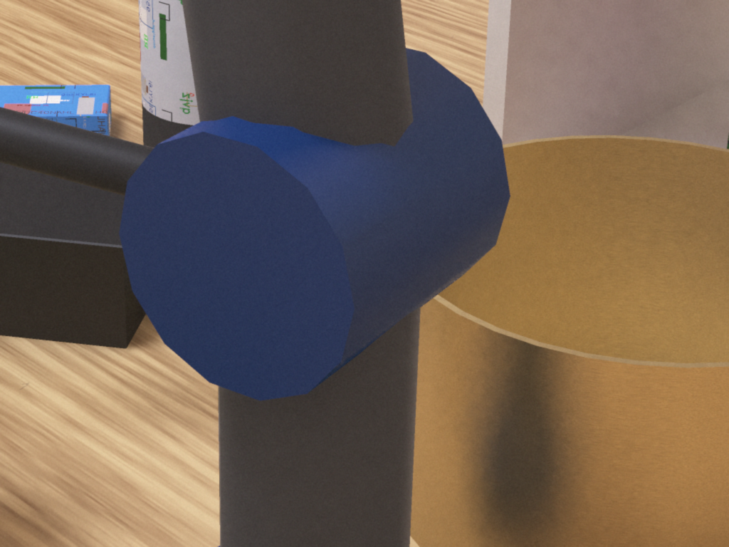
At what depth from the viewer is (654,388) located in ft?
2.101

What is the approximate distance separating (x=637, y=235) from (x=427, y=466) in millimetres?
178

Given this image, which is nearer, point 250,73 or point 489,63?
point 250,73

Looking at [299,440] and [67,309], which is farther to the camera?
[67,309]

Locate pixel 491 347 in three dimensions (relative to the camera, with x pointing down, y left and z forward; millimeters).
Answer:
(26, -45, 659)

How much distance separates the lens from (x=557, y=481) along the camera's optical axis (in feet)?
2.193

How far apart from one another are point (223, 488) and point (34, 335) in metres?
0.291

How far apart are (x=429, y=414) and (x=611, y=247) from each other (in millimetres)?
171

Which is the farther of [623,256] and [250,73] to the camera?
[623,256]

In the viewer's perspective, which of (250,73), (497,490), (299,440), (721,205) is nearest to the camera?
(250,73)

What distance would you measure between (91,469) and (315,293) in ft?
0.931

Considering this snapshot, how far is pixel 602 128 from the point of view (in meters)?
1.052

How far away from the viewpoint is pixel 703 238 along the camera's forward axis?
0.820 m

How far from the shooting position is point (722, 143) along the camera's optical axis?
1.063 metres

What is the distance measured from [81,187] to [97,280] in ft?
0.209

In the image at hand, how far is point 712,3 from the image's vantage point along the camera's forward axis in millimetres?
1104

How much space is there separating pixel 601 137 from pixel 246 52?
0.320m

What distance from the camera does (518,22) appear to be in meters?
0.952

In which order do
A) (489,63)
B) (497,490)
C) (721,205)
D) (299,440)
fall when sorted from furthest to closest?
(489,63), (721,205), (497,490), (299,440)

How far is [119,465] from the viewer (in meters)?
0.780

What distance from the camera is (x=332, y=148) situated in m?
0.526

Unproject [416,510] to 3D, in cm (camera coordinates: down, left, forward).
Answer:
(9.3, -2.0, 73.0)

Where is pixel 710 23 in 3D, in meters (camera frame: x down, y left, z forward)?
(-0.149, -0.206, 1.109)
